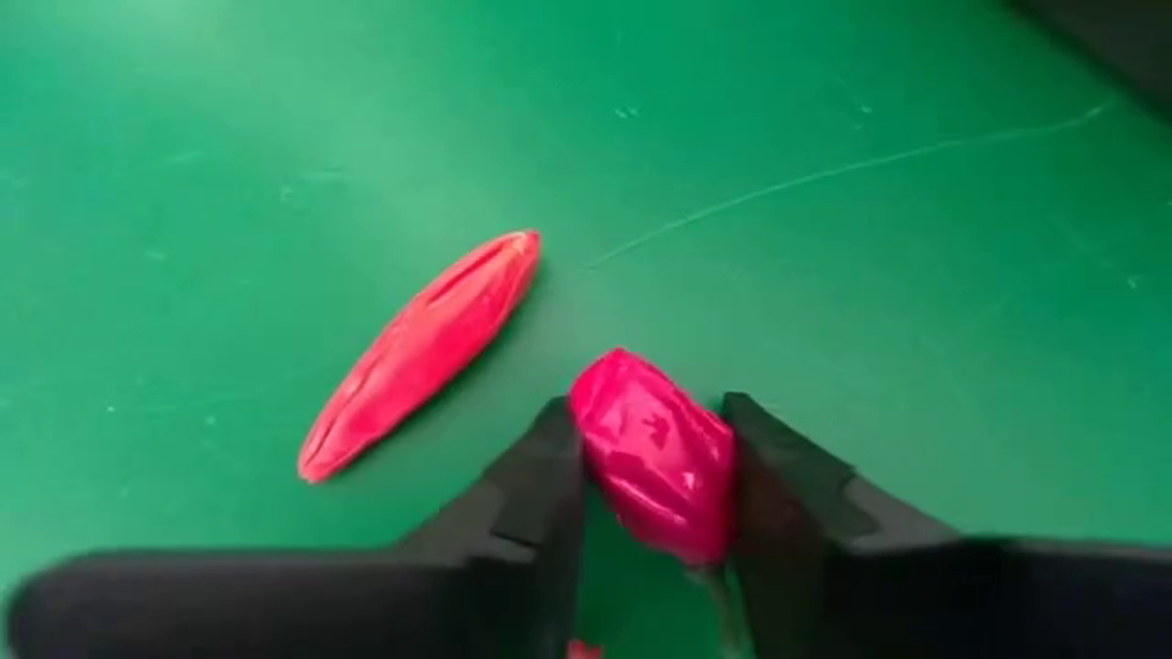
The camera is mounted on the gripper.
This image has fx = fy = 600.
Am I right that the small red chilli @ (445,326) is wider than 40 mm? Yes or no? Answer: no
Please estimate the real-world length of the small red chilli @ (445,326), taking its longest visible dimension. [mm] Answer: I'd guess 63 mm.
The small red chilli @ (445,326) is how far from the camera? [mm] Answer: Estimated at 111 mm.
